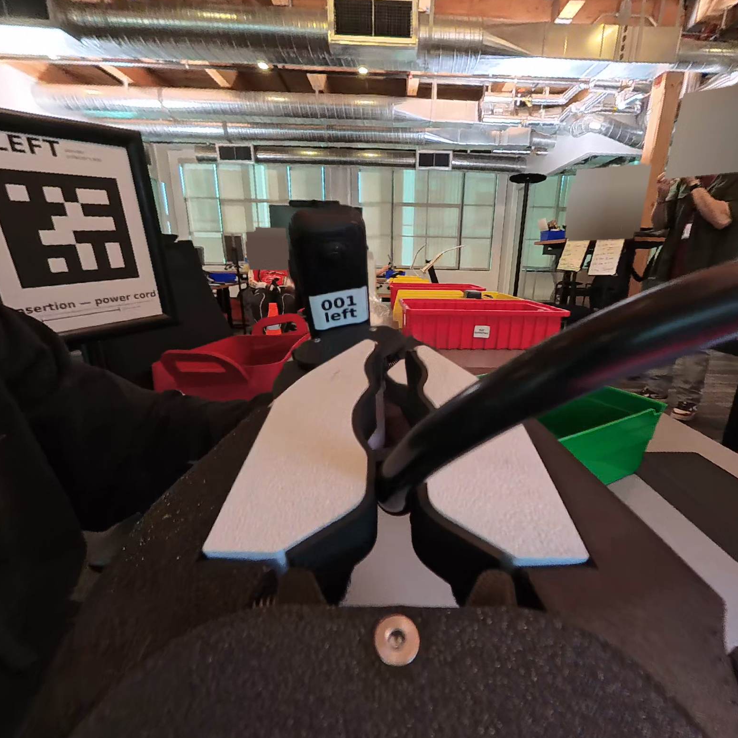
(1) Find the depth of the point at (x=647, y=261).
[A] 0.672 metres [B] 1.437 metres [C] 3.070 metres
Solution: [C] 3.070 metres
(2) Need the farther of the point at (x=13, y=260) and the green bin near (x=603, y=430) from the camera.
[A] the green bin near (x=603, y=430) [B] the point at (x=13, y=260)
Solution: [B] the point at (x=13, y=260)
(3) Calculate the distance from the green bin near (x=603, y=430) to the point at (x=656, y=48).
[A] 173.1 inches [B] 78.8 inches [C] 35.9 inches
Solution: [A] 173.1 inches
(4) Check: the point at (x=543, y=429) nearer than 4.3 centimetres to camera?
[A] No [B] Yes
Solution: [A] No
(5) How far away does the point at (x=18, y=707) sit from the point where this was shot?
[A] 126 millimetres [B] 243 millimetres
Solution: [B] 243 millimetres
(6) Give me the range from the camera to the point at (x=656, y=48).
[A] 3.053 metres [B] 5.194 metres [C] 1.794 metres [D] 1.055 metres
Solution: [A] 3.053 metres
